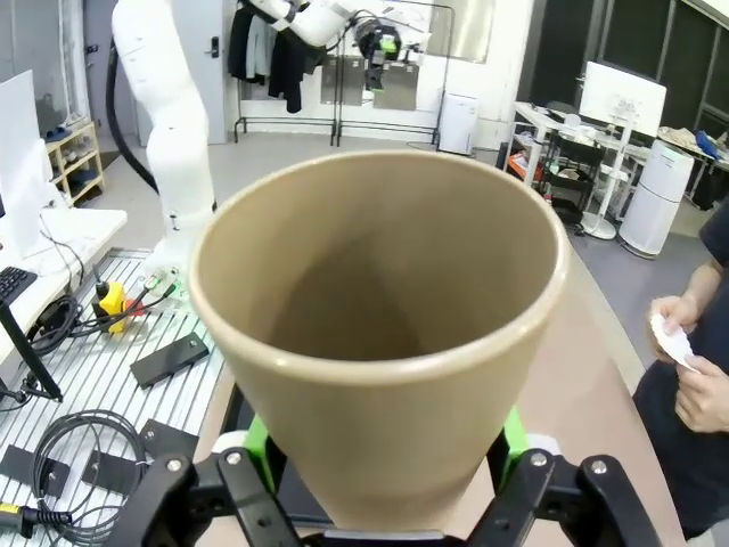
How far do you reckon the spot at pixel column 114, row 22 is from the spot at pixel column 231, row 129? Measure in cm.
377.5 cm
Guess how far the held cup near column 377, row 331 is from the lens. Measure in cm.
14.8 cm
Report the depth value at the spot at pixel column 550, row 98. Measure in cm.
383.4 cm
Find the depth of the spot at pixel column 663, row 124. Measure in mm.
3699 mm
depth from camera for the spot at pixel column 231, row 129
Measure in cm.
391.3 cm
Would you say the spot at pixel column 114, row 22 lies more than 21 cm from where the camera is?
Yes
